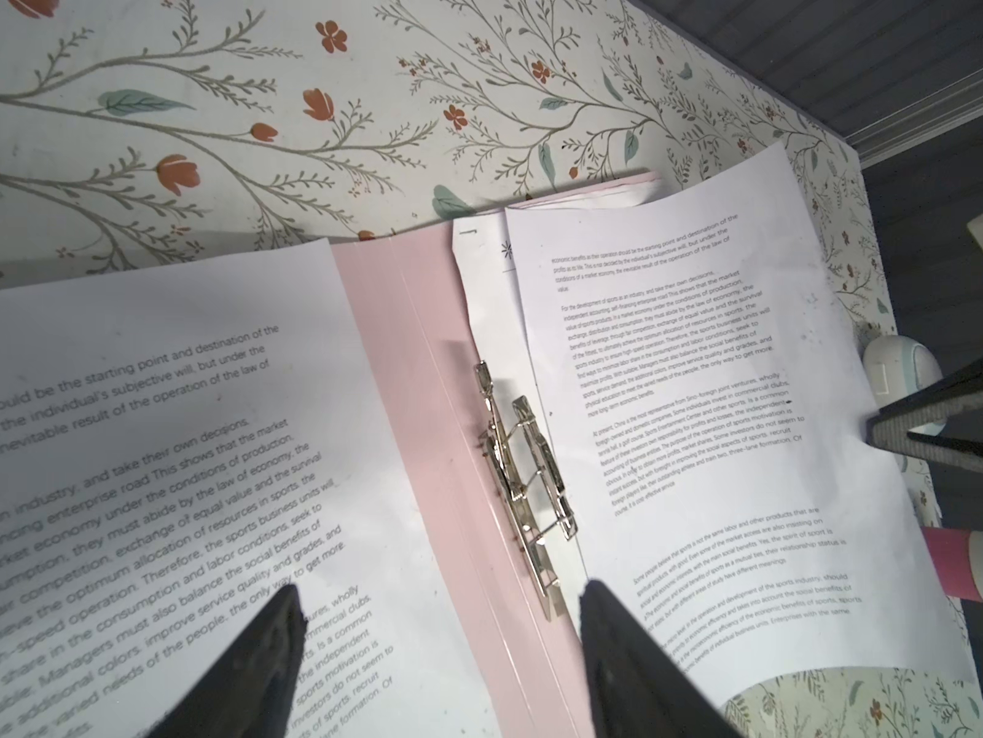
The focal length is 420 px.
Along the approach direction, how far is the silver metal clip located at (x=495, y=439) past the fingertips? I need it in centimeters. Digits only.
10.8
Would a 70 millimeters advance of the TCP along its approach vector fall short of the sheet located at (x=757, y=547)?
Yes.
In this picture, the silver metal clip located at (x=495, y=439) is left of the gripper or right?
right
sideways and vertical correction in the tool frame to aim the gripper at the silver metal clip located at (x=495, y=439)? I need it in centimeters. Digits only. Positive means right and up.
(2.9, -3.3)
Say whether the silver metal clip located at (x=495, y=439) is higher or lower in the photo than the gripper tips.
Higher.
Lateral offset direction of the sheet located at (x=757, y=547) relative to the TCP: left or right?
right
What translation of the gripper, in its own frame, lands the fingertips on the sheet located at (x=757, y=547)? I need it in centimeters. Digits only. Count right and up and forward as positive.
(21.1, -13.2, 13.1)
